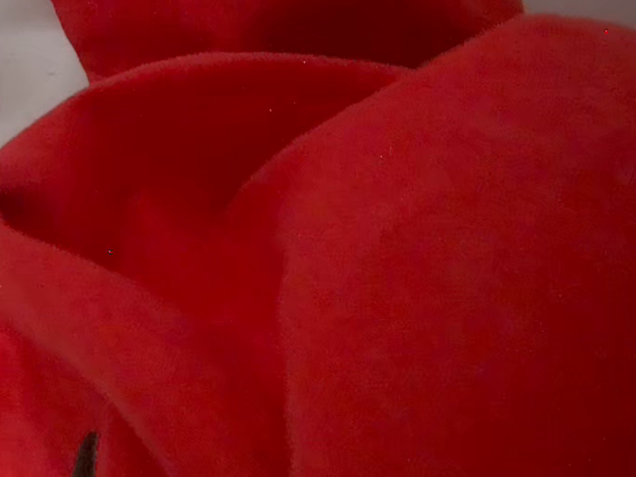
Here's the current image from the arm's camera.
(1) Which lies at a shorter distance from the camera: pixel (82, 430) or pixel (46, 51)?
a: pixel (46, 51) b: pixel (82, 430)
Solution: b
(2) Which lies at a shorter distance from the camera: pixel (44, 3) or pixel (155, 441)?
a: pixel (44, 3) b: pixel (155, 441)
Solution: b
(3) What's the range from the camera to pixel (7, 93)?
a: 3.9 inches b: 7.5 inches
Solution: b
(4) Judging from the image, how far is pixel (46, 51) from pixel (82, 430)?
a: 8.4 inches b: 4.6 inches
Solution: b
